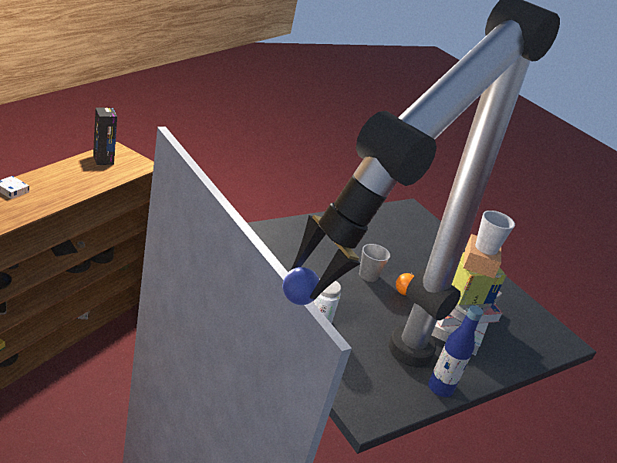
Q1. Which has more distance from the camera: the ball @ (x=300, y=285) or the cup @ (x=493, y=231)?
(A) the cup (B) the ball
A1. A

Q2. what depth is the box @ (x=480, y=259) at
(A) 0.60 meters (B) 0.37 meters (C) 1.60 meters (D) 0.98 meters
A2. C

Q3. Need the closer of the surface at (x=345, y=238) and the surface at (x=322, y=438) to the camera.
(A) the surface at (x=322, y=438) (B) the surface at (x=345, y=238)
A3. B

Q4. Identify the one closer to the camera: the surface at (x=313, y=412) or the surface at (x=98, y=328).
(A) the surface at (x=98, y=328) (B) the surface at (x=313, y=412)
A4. B

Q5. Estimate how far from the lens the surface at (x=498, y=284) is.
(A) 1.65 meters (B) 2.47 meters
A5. A

